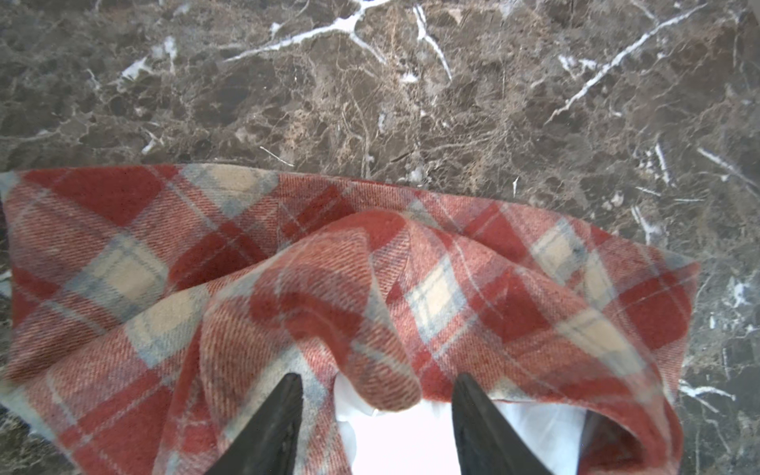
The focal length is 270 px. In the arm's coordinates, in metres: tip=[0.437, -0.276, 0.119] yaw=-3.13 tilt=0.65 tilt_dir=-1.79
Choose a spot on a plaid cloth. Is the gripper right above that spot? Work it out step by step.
Plaid cloth: pixel (199, 279)
Spot straight below the gripper: (371, 383)
Gap right in the image ≈ -0.100 m
Gap up in the image ≈ 0.038 m
Image right, in the arm's axes = (cos(yaw), sin(yaw)) = (cos(-3.13), sin(-3.13)) = (-1.000, -0.012)
Image up, in the arm's axes = (-sin(yaw), cos(yaw)) = (0.012, -1.000)
Move = gap right * image right + gap up * image up = -0.100 * (-1.000, -0.012) + 0.038 * (0.012, -1.000) = (0.100, -0.037) m
Target = tip + move = (0.437, -0.276) + (0.100, -0.037) = (0.537, -0.313) m
Length of the move = sqrt(0.100^2 + (-0.037)^2) = 0.107 m
Lined up (within 0.02 m)? 0.107 >= 0.02, so no
